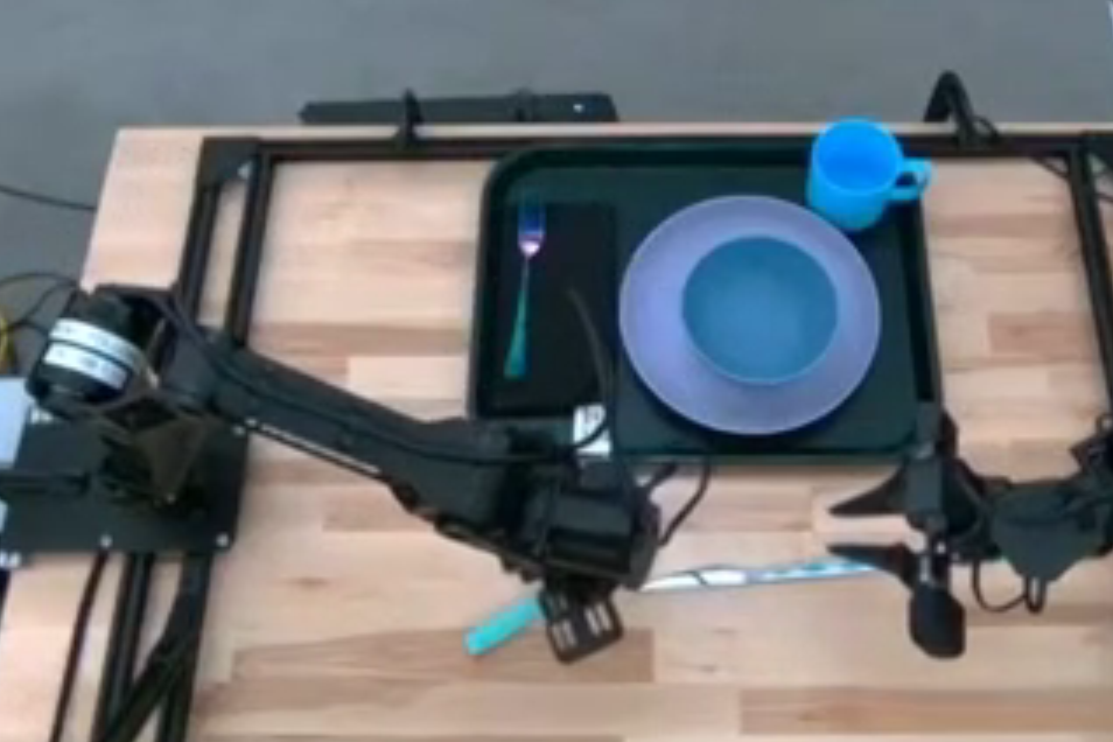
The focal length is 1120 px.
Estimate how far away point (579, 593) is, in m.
0.873
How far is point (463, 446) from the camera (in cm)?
71.7
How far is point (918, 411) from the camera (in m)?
0.859
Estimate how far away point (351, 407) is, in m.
0.692
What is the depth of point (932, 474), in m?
0.775
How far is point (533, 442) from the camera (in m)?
0.754
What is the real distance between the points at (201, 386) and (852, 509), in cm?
49.0
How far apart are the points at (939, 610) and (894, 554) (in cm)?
5.6
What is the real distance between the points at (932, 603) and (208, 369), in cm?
50.7
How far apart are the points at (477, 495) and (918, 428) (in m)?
0.346
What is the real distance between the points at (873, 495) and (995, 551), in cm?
10.4
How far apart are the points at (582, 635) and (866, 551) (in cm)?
22.4
